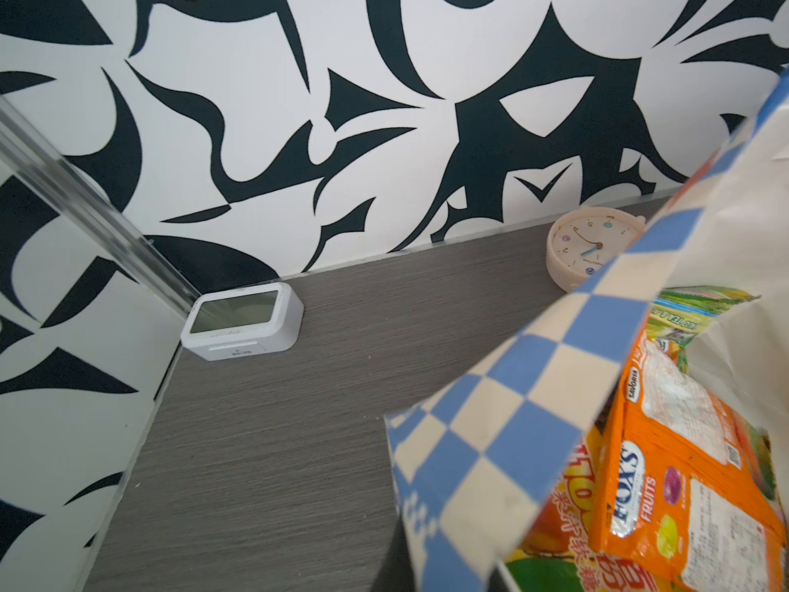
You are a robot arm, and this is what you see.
For a robot that picked up the round cream clock at pixel (590,233), which way would it carry it to reach the white digital clock at pixel (247,321), left or right in the frame?
A) right B) left

B)

Is the white digital clock at pixel (247,321) over 1 in across?
A) Yes B) No

A)

